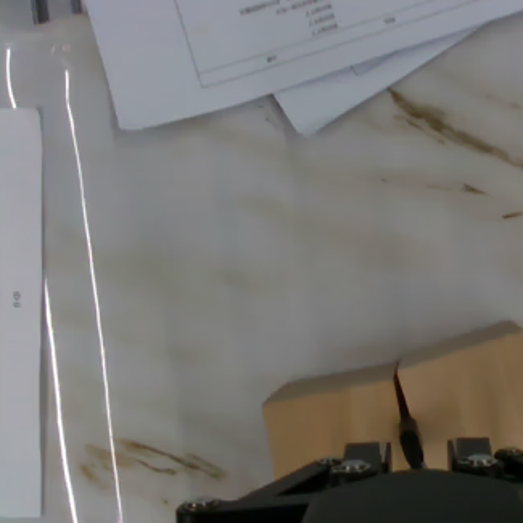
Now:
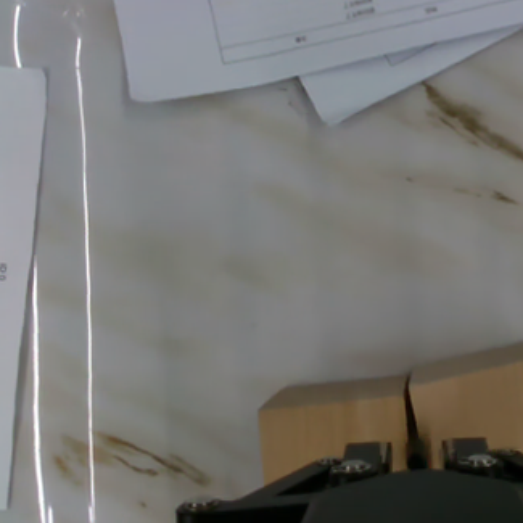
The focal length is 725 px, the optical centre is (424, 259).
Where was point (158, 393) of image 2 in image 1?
[170, 398]
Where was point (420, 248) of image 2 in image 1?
[400, 243]
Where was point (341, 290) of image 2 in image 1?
[330, 288]
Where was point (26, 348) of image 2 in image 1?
[44, 367]
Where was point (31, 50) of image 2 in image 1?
[24, 91]
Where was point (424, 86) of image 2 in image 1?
[389, 92]
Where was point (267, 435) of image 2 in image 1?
[271, 425]
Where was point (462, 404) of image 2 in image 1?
[446, 382]
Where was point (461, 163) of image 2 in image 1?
[430, 161]
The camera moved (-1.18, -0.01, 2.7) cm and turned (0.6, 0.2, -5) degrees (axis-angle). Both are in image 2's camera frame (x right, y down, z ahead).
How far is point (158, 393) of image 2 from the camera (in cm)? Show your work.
Match in image 1: (170, 398)
Lens distortion: small
With the camera's turn undone = (170, 398) rotated by (-0.6, -0.2, 5) degrees = (155, 383)
Disparity in y = 383 - 393 = -10 px
Pixels from centre = 383 - 259 = 124 px
Depth = (focal length * move down - pixels from centre * move ahead) / disparity = (725 * (-0.01) - 124 * 2.7) / (-10) = (-7.25 - 334.8) / (-10) = -342.05 / (-10) = 34.2 cm
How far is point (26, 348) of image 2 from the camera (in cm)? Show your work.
Match in image 1: (44, 367)
Lens distortion: small
With the camera's turn undone = (44, 367) rotated by (-0.6, -0.2, 5) degrees = (32, 341)
Disparity in y = 341 - 348 = -7 px, too small to triangulate
Depth ~ 34.9 cm
